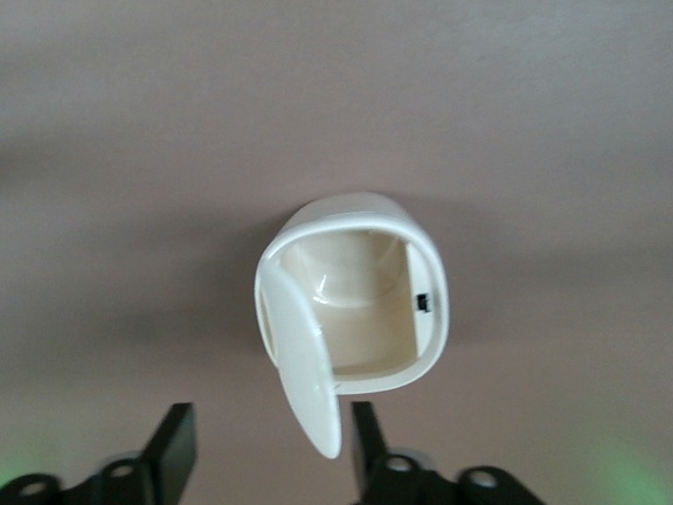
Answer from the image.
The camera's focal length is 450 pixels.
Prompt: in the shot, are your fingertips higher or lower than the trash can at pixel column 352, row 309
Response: In the shot, the fingertips appear lower than the trash can at pixel column 352, row 309.

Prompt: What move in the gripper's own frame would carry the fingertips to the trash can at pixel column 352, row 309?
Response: The hand-frame displacement from the fingertips to the trash can at pixel column 352, row 309 is 2.1 inches right, 1.3 inches down and 10.7 inches forward.

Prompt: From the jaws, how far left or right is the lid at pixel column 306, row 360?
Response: Roughly 0.4 inches right for the lid at pixel column 306, row 360.

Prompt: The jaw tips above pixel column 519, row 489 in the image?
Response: Yes.

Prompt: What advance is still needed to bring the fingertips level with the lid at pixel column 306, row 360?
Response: Close to 4.9 inches.

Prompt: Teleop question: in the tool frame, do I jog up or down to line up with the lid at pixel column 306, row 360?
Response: For pointing at the lid at pixel column 306, row 360, the required vertical shift in the gripper frame is down.

